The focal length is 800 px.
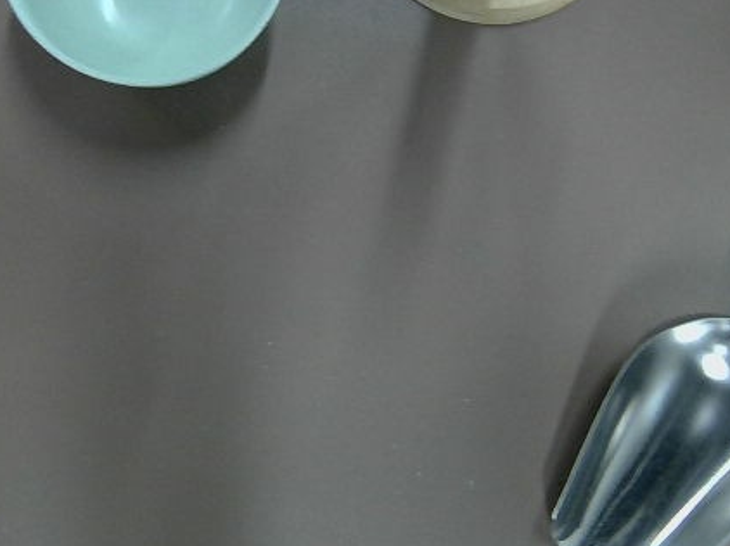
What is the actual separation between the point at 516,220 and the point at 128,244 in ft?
0.67

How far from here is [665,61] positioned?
17.14 inches

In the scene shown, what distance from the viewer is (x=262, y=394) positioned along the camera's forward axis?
16.38 inches

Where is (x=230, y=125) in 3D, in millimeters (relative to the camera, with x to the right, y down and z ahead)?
(-70, -78, 414)

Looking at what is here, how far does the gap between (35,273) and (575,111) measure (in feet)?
0.97

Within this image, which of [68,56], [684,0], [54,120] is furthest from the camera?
[684,0]

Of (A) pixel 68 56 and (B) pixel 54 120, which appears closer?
(A) pixel 68 56

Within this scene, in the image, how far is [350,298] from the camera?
0.42m

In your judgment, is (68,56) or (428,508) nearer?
(68,56)

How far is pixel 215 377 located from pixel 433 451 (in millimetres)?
120

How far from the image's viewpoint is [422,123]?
423 mm

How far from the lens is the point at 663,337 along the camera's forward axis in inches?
16.12

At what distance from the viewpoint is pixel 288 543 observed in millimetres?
418

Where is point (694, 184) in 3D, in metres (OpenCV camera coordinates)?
(0.175, -0.048, 0.437)

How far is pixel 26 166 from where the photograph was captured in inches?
15.90

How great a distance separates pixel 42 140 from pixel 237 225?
0.365 ft

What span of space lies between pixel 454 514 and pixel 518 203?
6.52 inches

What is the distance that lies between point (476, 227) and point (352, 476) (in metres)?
0.14

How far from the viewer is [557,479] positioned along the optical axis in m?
0.43

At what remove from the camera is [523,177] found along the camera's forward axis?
1.406ft

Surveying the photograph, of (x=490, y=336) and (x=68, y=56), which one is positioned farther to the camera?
(x=490, y=336)

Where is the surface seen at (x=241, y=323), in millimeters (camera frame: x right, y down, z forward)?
(-64, 27, 415)

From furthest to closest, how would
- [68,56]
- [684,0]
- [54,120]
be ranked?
[684,0], [54,120], [68,56]
